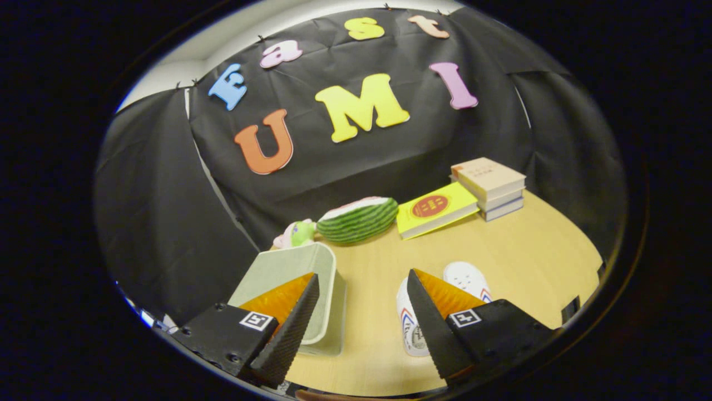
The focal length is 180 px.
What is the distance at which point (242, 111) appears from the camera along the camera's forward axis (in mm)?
634

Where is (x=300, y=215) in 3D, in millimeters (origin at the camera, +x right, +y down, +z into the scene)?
(-303, 73, 863)

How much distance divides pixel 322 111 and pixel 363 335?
87.5 cm

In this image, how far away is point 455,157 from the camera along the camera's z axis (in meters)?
0.72

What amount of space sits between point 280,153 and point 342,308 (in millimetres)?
743

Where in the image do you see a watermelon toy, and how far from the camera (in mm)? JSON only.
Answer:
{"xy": [359, 219], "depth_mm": 568}

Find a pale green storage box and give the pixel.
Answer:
(328, 278)

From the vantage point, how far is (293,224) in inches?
24.87

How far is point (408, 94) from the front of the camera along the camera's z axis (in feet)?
2.02

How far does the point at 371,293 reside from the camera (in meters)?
0.39

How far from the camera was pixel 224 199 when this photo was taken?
0.83 m

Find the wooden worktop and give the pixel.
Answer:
(517, 250)

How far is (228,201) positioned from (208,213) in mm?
158

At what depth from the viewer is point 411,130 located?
0.68 m

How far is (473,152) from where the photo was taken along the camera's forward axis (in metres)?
0.70

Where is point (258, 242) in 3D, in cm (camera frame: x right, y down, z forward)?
(-64.0, 28.5, 96.0)

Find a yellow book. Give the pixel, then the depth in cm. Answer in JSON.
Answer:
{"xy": [436, 209], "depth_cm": 55.7}

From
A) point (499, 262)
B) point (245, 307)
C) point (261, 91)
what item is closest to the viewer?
point (245, 307)

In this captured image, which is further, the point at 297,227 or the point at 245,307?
the point at 297,227

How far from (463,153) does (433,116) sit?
0.795ft

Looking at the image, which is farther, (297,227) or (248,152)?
(248,152)
